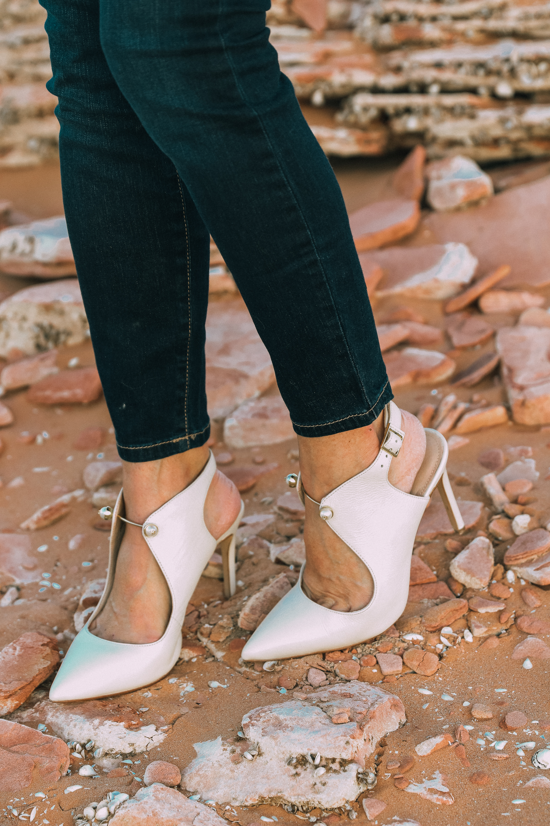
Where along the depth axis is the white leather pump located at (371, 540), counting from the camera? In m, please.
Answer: 0.805 metres.
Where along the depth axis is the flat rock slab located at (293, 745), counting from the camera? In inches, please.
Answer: 27.8 inches.
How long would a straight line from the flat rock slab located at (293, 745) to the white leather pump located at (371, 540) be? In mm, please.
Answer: 181 millimetres.
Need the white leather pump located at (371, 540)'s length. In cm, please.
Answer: 23.1 centimetres.
